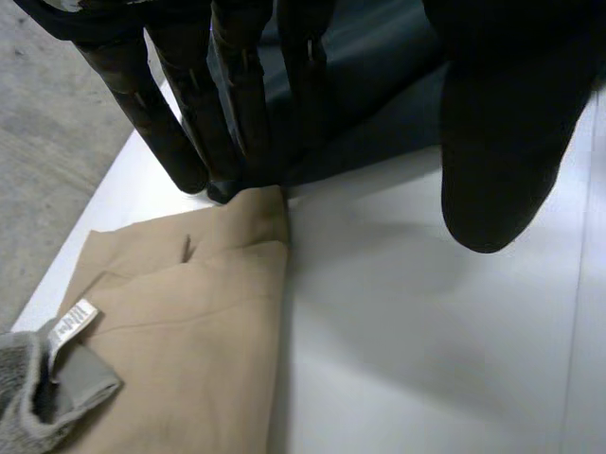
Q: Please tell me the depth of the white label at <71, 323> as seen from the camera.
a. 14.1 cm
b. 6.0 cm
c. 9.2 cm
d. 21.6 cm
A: d. 21.6 cm
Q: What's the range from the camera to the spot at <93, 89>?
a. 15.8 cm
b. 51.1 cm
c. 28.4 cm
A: b. 51.1 cm
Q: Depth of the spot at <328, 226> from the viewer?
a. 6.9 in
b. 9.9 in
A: a. 6.9 in
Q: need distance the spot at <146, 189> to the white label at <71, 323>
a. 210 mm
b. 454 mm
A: a. 210 mm
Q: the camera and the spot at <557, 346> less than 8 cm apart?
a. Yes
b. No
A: b. No
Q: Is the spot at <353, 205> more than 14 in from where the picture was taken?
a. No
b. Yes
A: a. No
